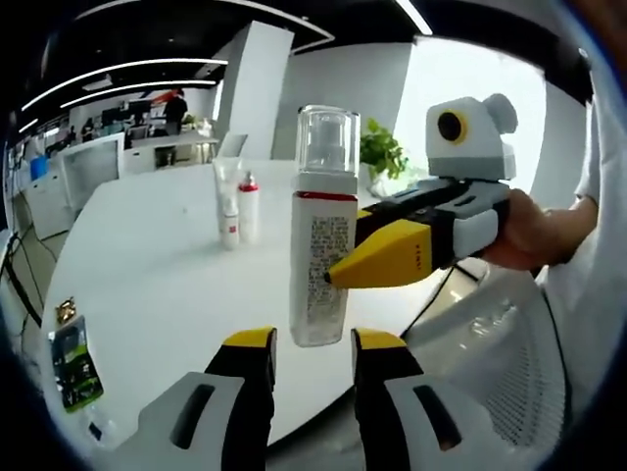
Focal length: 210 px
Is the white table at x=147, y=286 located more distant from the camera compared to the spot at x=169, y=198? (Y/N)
N
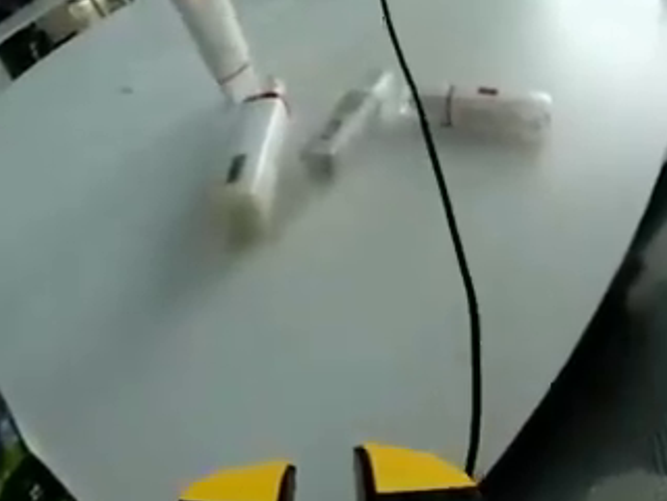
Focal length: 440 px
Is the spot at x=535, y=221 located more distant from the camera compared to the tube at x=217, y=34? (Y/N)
N
